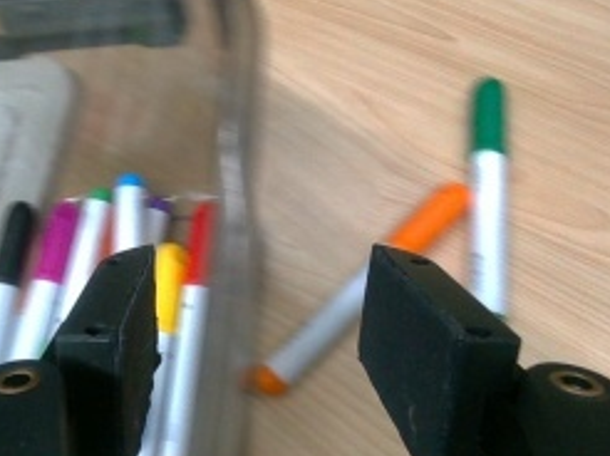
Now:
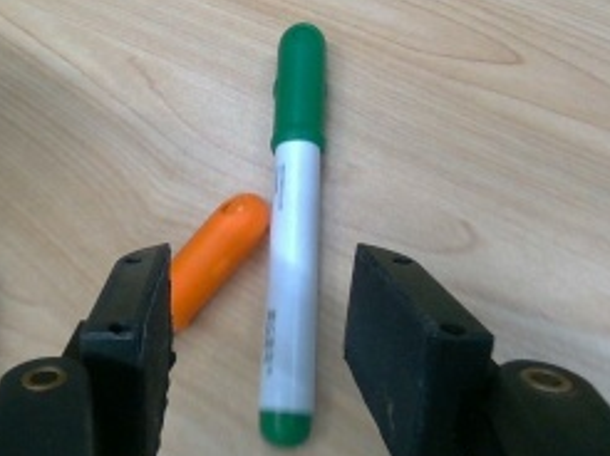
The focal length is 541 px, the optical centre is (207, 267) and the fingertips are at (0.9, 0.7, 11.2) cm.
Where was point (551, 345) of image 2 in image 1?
out of view
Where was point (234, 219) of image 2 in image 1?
[449, 198]
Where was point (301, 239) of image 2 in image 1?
[496, 212]
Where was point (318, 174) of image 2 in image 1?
[505, 174]
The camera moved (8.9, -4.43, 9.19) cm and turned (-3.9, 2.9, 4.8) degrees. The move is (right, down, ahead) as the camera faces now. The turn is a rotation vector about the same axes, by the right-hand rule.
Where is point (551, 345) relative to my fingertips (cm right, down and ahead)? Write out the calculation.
Match in image 1: out of view, so can't triangulate
Estimated depth ≈ 14.7 cm
Right of the camera = (x - centre x) * depth / focal length = (551 - 207) * 14.7 / 541 = 9.3 cm
Down from the camera = (y - centre y) * depth / focal length = (345 - 267) * 14.7 / 541 = 2.1 cm
Offset = (right, down, depth) - fingertips = (9.3, 2.1, 14.7) - (0.9, 0.7, 11.2) = (8.4, 1.4, 3.5) cm
Between the fingers? no
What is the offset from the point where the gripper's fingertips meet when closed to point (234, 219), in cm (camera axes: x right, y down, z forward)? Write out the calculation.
Match in image 1: (449, 198)
Lens distortion: small
Corrected for the turn = (449, 198) rotated by (3.9, -2.9, -4.8) degrees = (412, 143)
Disparity in x = 412 - 234 = 178 px
Pixels from centre = 412 - 207 = 205 px
Depth = (focal length * move right - pixels from centre * move ahead) / disparity = (541 * 8.9 - 205 * 9.19) / 178 = (4814.9 - 1883.95) / 178 = 2930.95 / 178 = 16.5 cm
Right of the camera = (x - centre x) * depth / focal length = (234 - 207) * 16.5 / 541 = 0.8 cm
Down from the camera = (y - centre y) * depth / focal length = (219 - 267) * 16.5 / 541 = -1.5 cm
Offset = (right, down, depth) - fingertips = (0.8, -1.5, 16.5) - (0.9, 0.7, 11.2) = (-0.1, -2.2, 5.3) cm
Between the fingers? no
